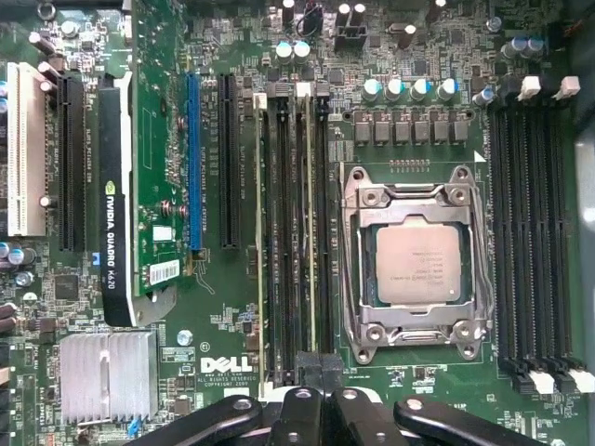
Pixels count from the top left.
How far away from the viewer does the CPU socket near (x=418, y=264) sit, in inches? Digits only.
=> 7.4
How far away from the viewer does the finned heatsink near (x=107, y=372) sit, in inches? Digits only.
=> 7.1
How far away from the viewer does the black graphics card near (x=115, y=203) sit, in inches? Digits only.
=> 4.9
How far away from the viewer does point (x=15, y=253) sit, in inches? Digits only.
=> 7.2
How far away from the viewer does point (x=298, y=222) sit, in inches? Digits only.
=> 7.6
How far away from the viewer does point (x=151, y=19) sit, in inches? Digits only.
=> 5.4
